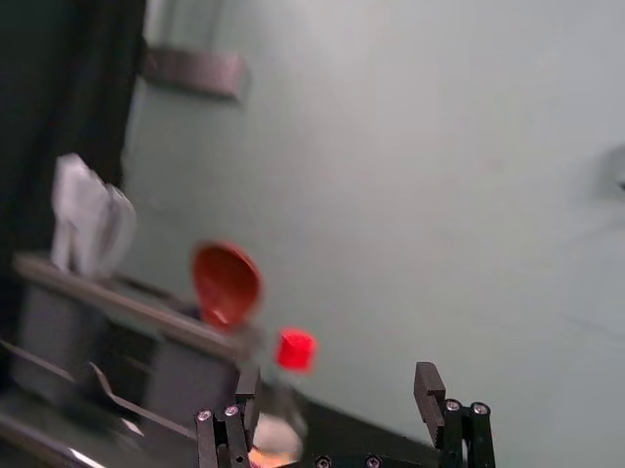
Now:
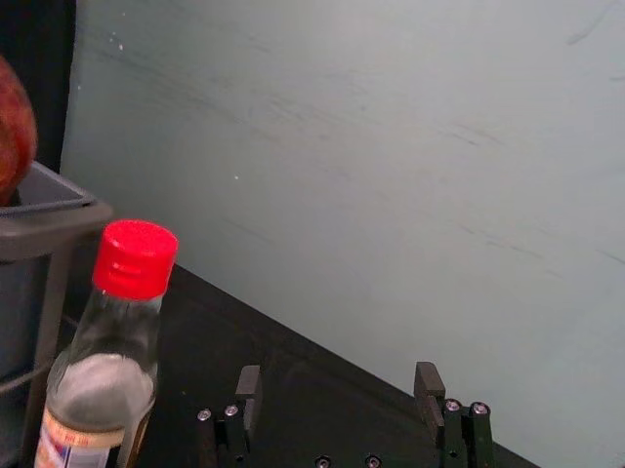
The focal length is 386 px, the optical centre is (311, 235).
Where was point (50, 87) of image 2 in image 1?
hidden
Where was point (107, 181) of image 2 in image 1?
hidden
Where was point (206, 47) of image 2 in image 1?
[220, 196]
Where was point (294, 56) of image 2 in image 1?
[291, 195]
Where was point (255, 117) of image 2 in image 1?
[264, 244]
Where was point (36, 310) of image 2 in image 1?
[226, 392]
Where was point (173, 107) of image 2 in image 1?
[194, 244]
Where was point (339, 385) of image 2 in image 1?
[383, 446]
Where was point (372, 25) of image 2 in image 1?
[347, 169]
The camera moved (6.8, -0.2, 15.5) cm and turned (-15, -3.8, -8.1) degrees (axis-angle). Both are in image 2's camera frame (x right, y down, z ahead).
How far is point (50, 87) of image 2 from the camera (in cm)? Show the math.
In image 1: hidden, so can't triangulate
Depth by eye ≈ 77.4 cm
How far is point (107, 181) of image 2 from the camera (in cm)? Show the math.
In image 1: hidden, so can't triangulate
Depth by eye ≈ 84.1 cm
